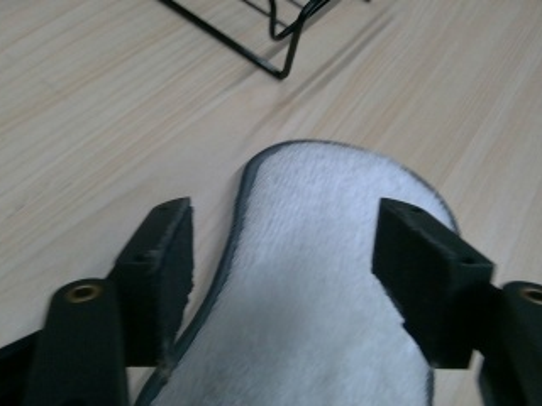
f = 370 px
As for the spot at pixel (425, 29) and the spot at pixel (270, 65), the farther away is the spot at pixel (425, 29).
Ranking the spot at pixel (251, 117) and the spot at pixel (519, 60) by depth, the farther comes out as the spot at pixel (519, 60).
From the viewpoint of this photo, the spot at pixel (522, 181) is 20.1 cm away.
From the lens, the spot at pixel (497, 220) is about 18.6 cm away.
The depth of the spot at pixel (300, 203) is 16.9 cm.
